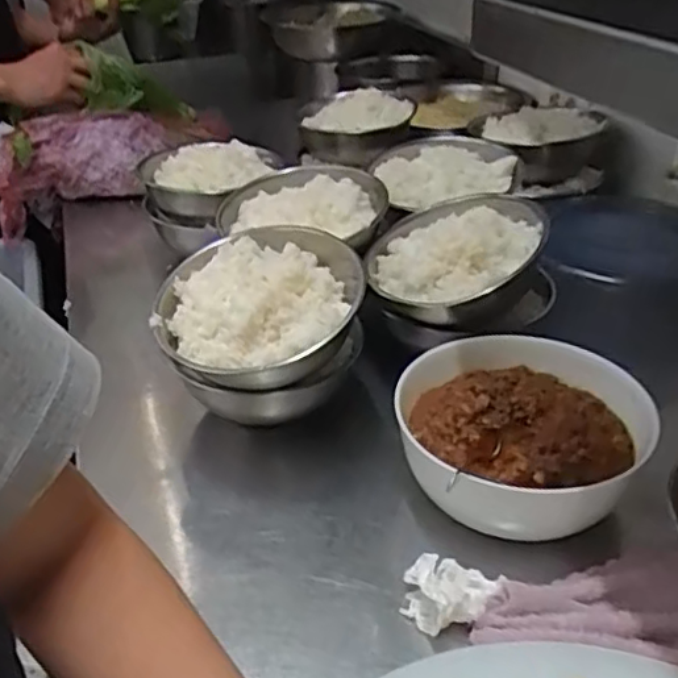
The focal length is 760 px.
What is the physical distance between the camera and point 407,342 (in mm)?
710

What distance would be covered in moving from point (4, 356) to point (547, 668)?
344 mm

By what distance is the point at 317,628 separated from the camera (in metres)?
0.481

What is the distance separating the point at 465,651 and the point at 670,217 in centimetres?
56.5

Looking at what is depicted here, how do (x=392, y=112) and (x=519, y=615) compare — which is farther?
(x=392, y=112)

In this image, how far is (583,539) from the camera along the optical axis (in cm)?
53.4

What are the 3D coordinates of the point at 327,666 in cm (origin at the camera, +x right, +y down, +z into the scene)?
(-0.7, 20.1, 45.6)

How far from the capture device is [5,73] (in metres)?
1.191

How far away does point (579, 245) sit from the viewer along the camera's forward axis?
0.811m

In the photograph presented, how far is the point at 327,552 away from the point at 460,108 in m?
0.895

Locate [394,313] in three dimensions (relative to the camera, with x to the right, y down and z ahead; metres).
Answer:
(0.050, -0.022, 0.687)

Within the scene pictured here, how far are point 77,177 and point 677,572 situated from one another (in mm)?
960

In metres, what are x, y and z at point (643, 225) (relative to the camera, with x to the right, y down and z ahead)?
(0.323, -0.120, 0.813)

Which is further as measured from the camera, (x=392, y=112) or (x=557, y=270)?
(x=392, y=112)

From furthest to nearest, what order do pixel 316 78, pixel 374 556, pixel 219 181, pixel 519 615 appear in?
1. pixel 316 78
2. pixel 219 181
3. pixel 374 556
4. pixel 519 615

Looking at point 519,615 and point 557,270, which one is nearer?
point 519,615

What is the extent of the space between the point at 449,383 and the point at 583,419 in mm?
107

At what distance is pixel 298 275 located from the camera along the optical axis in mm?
615

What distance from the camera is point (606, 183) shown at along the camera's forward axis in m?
0.935

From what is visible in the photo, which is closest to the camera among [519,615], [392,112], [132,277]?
[519,615]

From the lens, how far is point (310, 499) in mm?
594

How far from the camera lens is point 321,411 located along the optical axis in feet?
2.195

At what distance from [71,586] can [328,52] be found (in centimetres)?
132.6
